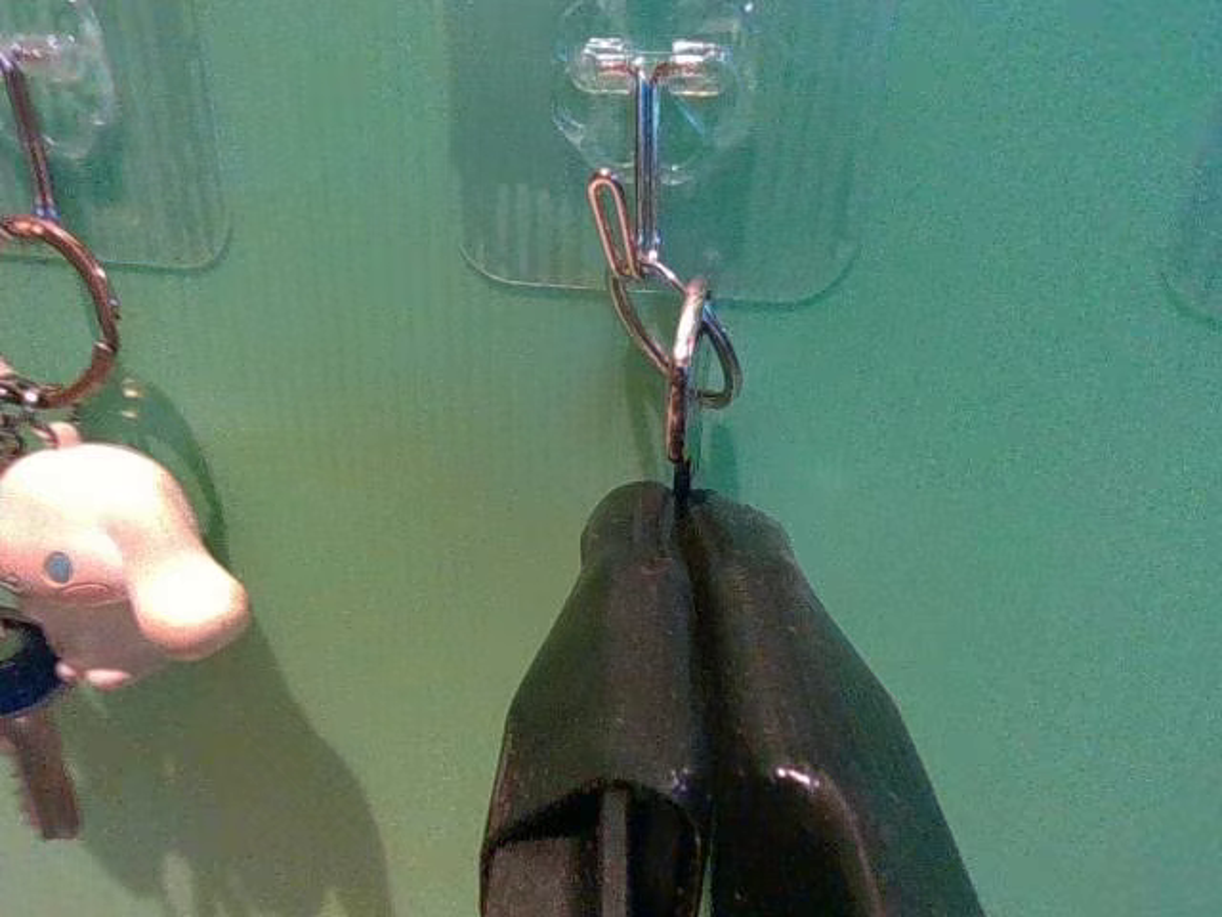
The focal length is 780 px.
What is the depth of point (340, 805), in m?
0.169
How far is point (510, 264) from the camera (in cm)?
11.4
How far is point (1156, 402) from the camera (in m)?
0.107
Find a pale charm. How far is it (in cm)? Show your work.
Location: (105, 562)
Opposite edges: (26, 613), (192, 508)
Size in the image = sqrt((192 - 26)^2 + (613 - 508)^2) = 196 px
Real size ≈ 3.3 cm
Depth = focal length * real size / size in the image = 780 * 3.3 / 196 = 13.1 cm
